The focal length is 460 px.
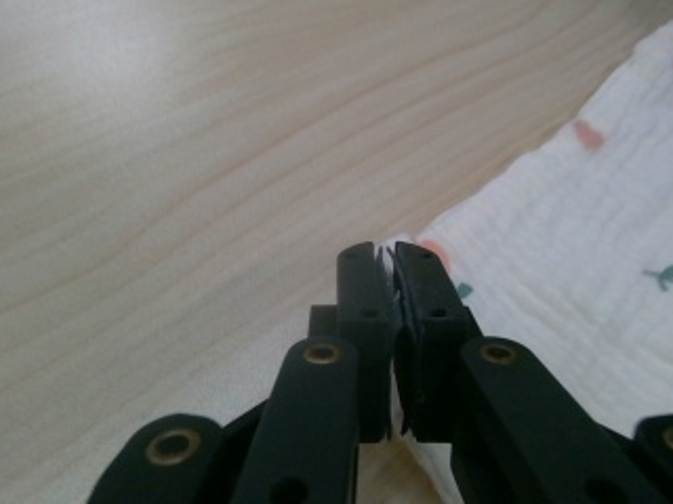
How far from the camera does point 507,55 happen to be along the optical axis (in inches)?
7.84

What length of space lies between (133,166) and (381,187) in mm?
76

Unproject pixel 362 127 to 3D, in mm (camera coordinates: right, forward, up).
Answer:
(9, 160, 44)

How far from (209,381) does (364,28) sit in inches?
6.08

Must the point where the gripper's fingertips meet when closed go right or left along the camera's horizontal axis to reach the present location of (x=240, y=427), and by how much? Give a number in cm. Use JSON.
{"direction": "left", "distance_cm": 2.5}

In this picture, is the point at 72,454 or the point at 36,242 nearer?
the point at 72,454

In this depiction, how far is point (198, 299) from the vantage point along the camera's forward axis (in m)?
0.117

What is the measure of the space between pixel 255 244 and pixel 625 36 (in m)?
0.223

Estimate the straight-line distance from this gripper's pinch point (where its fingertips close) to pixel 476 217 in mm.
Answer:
54

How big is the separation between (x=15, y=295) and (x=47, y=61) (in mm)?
84

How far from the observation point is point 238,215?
0.132m

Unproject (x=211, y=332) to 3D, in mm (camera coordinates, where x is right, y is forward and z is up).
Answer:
(-31, 114, -20)

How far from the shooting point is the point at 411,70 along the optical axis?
0.181 metres

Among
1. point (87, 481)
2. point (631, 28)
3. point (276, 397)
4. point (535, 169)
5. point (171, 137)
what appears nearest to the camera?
point (276, 397)

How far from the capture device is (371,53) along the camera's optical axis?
0.596 feet

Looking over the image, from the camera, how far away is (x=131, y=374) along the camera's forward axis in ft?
0.346

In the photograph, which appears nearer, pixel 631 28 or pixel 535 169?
pixel 535 169

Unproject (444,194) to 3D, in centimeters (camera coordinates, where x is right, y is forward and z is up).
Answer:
(3.6, 15.2, 1.9)

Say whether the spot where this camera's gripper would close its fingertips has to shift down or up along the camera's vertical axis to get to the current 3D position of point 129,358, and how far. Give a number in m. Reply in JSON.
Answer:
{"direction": "down", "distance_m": 0.019}

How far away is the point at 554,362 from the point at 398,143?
8.6 centimetres

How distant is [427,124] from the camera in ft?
0.547

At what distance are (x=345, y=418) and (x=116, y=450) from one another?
0.066 metres

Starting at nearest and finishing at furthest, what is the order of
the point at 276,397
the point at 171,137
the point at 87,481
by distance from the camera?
the point at 276,397
the point at 87,481
the point at 171,137

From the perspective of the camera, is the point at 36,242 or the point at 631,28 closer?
the point at 36,242

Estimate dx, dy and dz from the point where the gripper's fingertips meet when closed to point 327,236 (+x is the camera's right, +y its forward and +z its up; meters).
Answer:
(-0.014, 0.022, 0.011)

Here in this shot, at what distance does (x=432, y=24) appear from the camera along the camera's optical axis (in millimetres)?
200

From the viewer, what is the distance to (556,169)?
0.552 feet
